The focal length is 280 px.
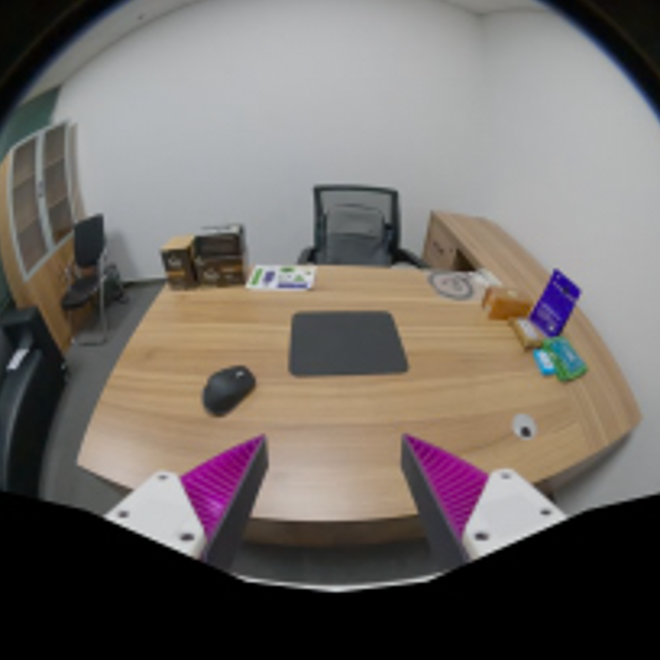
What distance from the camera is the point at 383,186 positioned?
1.714m

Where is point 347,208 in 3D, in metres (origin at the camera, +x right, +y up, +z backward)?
(0.076, 0.538, -1.174)

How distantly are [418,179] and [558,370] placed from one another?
158.4cm

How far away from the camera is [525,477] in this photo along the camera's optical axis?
38.5 centimetres

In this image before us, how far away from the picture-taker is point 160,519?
0.064m

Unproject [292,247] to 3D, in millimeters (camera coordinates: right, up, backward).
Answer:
(-275, 607, -2015)

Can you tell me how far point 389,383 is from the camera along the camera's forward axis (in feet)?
1.854

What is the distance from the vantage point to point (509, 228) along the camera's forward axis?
1391 mm

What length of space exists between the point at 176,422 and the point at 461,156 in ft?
6.914

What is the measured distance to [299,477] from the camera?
0.412 metres

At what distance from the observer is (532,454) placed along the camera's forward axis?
42.1 cm

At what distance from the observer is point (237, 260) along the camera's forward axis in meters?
0.756

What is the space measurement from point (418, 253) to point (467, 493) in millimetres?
2141

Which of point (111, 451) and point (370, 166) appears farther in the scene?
point (370, 166)

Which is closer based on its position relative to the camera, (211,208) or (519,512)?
(519,512)

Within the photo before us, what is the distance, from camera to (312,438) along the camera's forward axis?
468 mm

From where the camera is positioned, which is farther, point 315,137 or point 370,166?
point 370,166

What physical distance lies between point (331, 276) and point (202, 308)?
399 millimetres

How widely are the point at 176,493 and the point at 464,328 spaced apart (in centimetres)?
75.8

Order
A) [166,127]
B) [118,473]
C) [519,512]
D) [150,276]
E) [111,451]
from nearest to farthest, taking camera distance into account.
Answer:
[519,512] < [118,473] < [111,451] < [166,127] < [150,276]

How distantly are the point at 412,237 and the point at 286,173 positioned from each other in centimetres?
101.0

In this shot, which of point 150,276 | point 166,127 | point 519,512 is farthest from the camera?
point 150,276

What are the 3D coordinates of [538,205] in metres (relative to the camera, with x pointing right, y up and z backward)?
(1.092, 0.666, -1.067)
